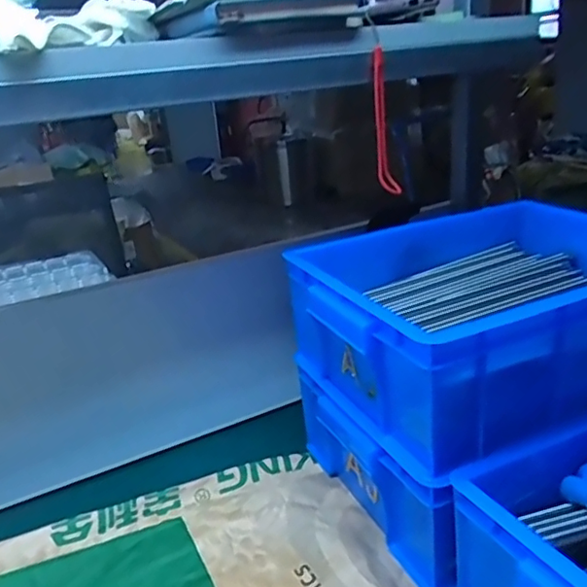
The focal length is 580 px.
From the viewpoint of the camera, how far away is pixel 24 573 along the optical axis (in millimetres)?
519

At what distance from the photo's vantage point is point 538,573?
35.8 centimetres

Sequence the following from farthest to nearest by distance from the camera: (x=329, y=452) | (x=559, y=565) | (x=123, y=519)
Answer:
(x=329, y=452) > (x=123, y=519) > (x=559, y=565)

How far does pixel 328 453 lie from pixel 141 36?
0.47 meters

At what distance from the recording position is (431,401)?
425 millimetres

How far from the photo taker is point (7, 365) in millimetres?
820

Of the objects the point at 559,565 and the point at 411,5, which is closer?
the point at 559,565

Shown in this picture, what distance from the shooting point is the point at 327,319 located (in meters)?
0.52

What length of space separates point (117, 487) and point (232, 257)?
401 mm

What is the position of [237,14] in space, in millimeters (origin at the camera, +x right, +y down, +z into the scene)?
(-45, -226, 471)

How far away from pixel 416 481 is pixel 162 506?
0.28 metres

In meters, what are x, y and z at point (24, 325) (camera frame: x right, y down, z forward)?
(-0.372, 0.044, 0.807)

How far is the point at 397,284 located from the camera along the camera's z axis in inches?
25.71

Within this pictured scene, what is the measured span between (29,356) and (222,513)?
0.41m

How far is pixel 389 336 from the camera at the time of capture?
0.44 metres

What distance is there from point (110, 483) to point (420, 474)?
0.58 m

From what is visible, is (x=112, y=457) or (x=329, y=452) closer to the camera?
(x=329, y=452)

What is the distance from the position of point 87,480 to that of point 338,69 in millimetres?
683

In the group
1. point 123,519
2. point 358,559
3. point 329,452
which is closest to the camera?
point 358,559

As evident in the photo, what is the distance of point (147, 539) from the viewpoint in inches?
22.11

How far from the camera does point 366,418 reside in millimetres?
525

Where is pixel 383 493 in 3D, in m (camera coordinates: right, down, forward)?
(0.081, 0.180, 0.525)

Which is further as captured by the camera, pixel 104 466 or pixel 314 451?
pixel 104 466
